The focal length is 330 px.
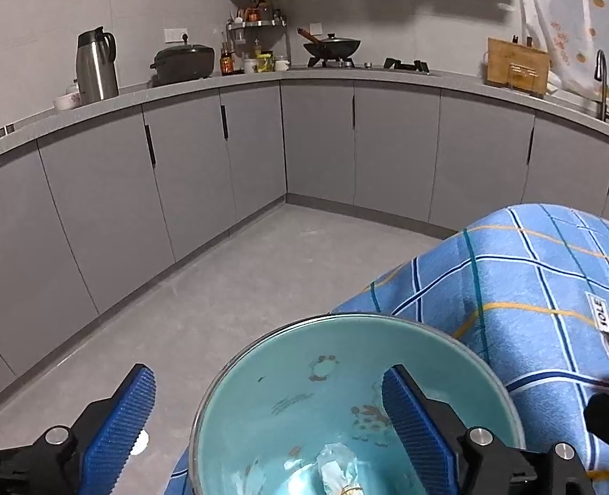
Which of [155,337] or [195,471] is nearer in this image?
[195,471]

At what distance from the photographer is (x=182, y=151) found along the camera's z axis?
46.95 inches

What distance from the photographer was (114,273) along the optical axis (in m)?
1.047

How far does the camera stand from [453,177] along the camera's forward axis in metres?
1.398

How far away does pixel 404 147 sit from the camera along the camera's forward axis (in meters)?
1.461

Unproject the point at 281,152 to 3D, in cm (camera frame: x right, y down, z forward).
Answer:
(-11.9, -52.2, 177.9)

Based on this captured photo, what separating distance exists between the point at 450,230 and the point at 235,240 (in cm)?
106.3

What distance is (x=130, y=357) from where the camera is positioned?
94.7 cm

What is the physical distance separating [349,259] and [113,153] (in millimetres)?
1030

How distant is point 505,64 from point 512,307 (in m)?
1.761

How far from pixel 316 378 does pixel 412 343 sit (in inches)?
3.72

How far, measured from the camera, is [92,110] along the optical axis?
798 millimetres

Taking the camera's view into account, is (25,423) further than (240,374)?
Yes

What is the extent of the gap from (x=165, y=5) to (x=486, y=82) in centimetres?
181.8

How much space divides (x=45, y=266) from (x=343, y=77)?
56.61 inches

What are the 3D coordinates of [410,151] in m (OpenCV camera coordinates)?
(0.495, -0.452, 1.455)

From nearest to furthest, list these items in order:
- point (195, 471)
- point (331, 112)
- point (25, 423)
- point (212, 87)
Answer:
1. point (195, 471)
2. point (25, 423)
3. point (212, 87)
4. point (331, 112)

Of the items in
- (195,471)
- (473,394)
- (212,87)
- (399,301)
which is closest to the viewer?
(195,471)

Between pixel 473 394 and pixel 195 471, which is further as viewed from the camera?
pixel 473 394

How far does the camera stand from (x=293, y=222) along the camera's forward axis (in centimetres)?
176.2

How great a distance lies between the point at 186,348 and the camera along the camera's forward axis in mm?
1003

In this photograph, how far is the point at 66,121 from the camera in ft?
2.404

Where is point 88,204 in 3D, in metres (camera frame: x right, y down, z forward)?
(-0.676, -0.153, 0.891)
